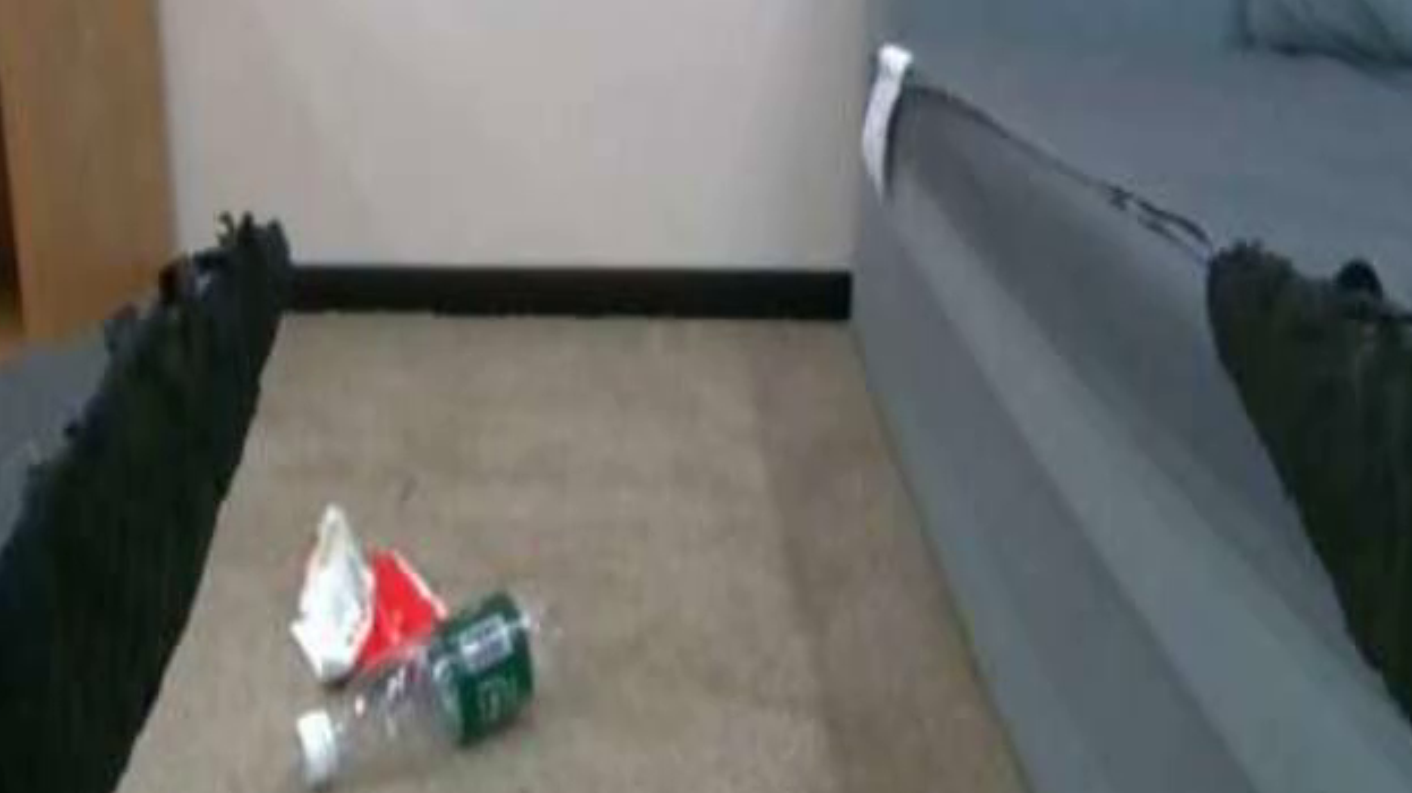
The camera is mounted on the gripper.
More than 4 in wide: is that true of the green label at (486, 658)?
no
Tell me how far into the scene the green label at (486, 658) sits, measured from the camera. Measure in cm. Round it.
Looks like 72 cm.
